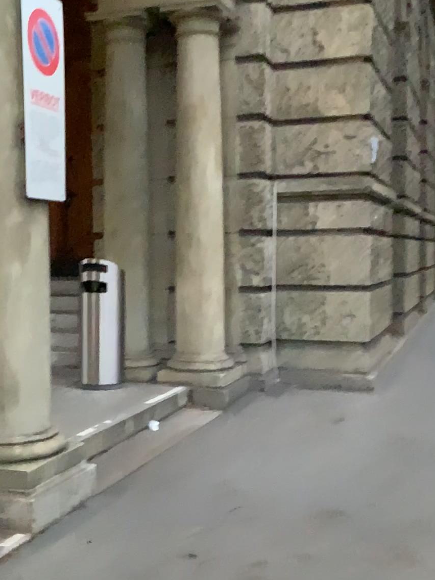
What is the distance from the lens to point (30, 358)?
3.90 meters

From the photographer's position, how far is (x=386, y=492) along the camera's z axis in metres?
4.33

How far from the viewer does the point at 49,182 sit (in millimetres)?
3878

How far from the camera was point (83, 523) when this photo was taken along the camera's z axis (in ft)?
12.6

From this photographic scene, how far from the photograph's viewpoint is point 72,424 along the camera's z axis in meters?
4.31

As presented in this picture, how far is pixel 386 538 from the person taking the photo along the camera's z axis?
3732 mm

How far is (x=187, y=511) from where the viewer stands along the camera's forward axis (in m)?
4.04

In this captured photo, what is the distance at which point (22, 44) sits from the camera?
3799mm

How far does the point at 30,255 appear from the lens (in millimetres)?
3864
